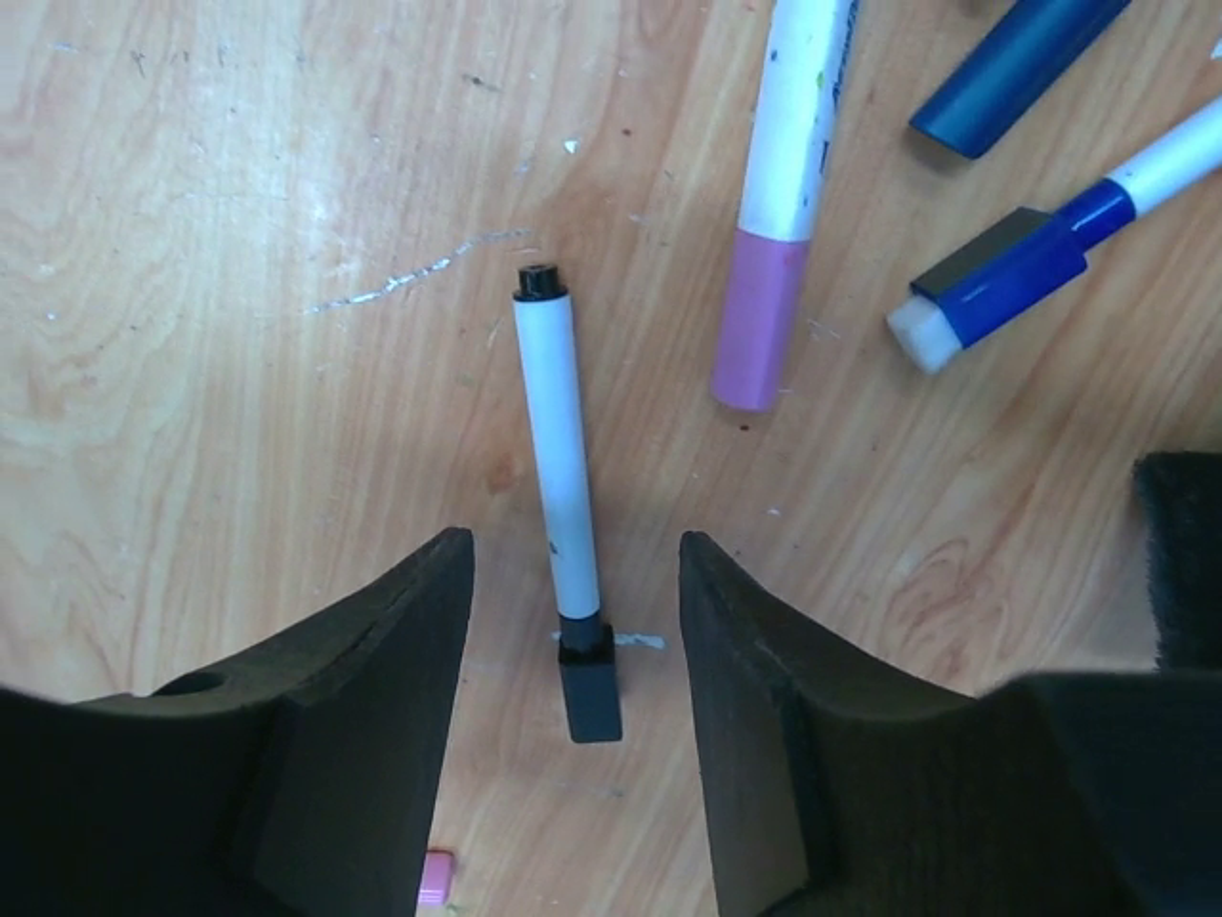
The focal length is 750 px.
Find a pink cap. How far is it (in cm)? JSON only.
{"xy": [766, 266], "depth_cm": 12.2}
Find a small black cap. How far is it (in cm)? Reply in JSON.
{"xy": [541, 285], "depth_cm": 12.7}
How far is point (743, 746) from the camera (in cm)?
8.2
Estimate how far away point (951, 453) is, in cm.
14.9
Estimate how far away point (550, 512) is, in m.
0.15
